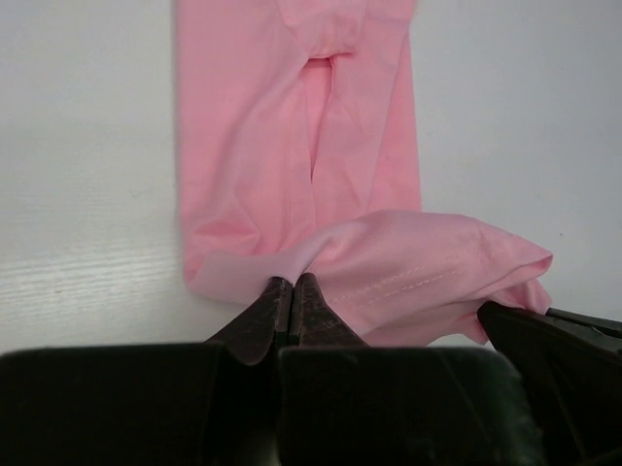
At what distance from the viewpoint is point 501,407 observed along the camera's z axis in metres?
0.031

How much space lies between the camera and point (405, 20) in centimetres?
37.5

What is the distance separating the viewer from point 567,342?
15.1cm

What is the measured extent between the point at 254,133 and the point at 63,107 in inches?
5.27

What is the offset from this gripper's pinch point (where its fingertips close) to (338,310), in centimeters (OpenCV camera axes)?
(1.6, 1.3, 0.8)

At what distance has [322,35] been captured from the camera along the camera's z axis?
0.335 meters

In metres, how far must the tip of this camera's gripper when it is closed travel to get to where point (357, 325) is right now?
0.034

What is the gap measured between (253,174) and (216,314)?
108 millimetres

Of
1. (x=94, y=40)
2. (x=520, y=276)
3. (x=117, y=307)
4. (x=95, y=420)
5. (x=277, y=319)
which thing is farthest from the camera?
(x=94, y=40)

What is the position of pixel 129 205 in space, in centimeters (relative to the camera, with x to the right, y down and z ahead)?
(-12.9, -2.3, 26.6)

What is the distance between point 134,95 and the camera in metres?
0.280

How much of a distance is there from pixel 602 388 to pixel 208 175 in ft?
0.849

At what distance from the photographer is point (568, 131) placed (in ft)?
1.387

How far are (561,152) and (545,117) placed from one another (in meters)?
0.042

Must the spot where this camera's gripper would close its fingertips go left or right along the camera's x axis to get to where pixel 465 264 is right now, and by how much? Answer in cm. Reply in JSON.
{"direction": "right", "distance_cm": 7.2}

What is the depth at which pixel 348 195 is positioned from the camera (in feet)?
1.028

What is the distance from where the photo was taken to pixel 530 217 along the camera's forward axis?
381 mm

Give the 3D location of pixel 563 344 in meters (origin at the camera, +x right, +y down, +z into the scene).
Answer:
(0.101, 0.043, 0.153)

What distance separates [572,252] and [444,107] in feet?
0.663

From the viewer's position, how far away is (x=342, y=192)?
31.3 cm

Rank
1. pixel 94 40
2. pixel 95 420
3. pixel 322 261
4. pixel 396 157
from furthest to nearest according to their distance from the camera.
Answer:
pixel 396 157 → pixel 94 40 → pixel 322 261 → pixel 95 420

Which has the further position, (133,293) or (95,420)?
(133,293)

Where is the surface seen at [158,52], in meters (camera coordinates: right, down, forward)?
(-0.120, -0.144, 0.291)

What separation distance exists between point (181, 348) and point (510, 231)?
0.393m

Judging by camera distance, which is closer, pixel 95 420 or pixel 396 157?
pixel 95 420

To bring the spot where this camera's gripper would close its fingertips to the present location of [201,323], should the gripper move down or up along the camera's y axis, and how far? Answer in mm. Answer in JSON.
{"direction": "down", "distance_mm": 44}

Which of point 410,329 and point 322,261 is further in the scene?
point 410,329
